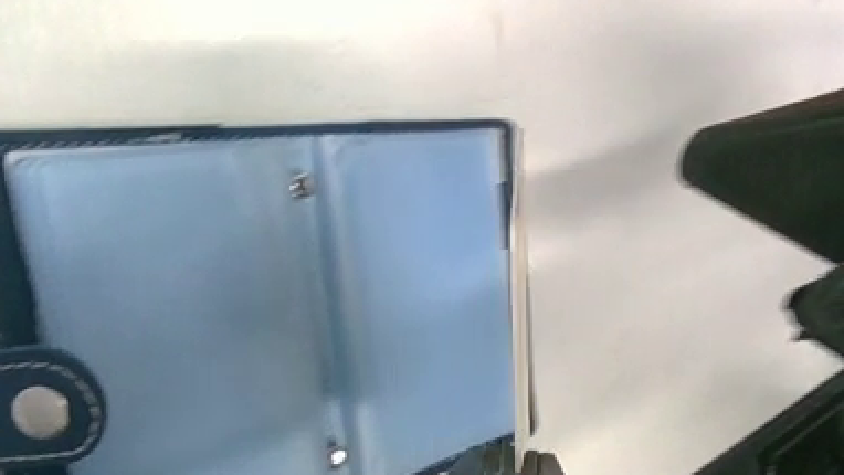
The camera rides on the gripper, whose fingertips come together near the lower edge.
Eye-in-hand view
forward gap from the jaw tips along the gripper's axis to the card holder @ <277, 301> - 62 millimetres
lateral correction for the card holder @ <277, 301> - left
